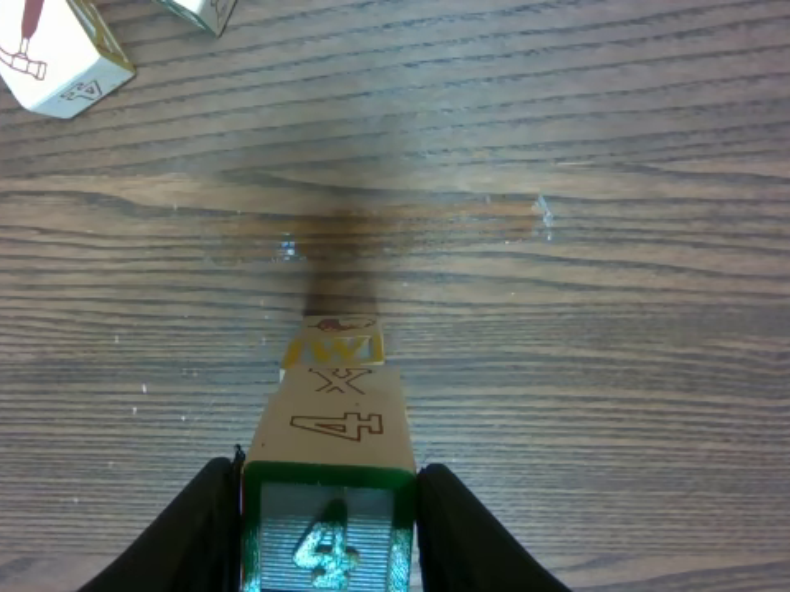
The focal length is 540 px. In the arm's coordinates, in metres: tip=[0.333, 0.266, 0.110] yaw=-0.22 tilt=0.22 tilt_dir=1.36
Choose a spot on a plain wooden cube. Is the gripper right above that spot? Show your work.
Plain wooden cube: pixel (338, 339)
Where the gripper would land: (341, 489)
Offset right in the picture ≈ -0.002 m
Offset up in the picture ≈ 0.004 m
Picture right, in the arm's axes = (cos(yaw), sin(yaw)) = (cos(-0.22), sin(-0.22)) = (0.976, -0.218)
Picture up, in the arm's axes = (-sin(yaw), cos(yaw)) = (0.218, 0.976)
Move = offset right × picture right + offset up × picture up = -0.002 × (0.976, -0.218) + 0.004 × (0.218, 0.976) = (-0.001, 0.004) m
Goal = tip + move = (0.333, 0.266) + (-0.001, 0.004) = (0.332, 0.270) m
Distance to move = √((-0.001)² + 0.004²) = 0.004 m
Lined up (within 0.02 m)? 0.004 < 0.02, so yes
